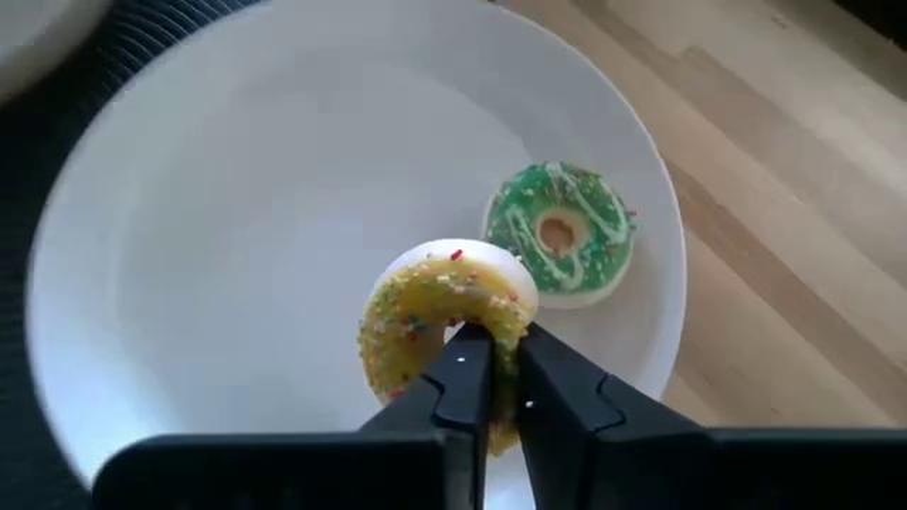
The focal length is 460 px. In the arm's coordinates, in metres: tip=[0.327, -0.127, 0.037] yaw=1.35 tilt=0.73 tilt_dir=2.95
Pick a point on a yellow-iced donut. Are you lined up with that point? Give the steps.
Yellow-iced donut: at (431, 329)
Going straight down, the gripper lands at: (504, 335)
Gap right in the picture ≈ -0.017 m
Gap up in the picture ≈ -0.001 m
Picture right, in the arm's axes = (cos(yaw), sin(yaw)) = (cos(1.35), sin(1.35)) = (0.219, 0.976)
Picture up, in the arm's axes = (-sin(yaw), cos(yaw)) = (-0.976, 0.219)
Move = gap right × picture right + gap up × picture up = -0.017 × (0.219, 0.976) + (-0.001) × (-0.976, 0.219) = (-0.003, -0.017) m
New position = tip + move = (0.327, -0.127) + (-0.003, -0.017) = (0.324, -0.144) m
Distance to move = √((-0.003)² + (-0.017)²) = 0.017 m
Lined up (within 0.02 m)? 0.017 < 0.02, so yes
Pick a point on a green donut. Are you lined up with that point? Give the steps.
Green donut: at (559, 233)
Going straight down, the gripper lands at: (504, 335)
Gap right in the picture ≈ 0.021 m
Gap up in the picture ≈ 0.040 m
Picture right, in the arm's axes = (cos(yaw), sin(yaw)) = (cos(1.35), sin(1.35)) = (0.219, 0.976)
Picture up, in the arm's axes = (-sin(yaw), cos(yaw)) = (-0.976, 0.219)
Move = gap right × picture right + gap up × picture up = 0.021 × (0.219, 0.976) + 0.040 × (-0.976, 0.219) = (-0.034, 0.029) m
New position = tip + move = (0.327, -0.127) + (-0.034, 0.029) = (0.293, -0.098) m
Distance to move = √((-0.034)² + 0.029²) = 0.045 m
Lined up (within 0.02 m)? 0.045 ≥ 0.02, so no
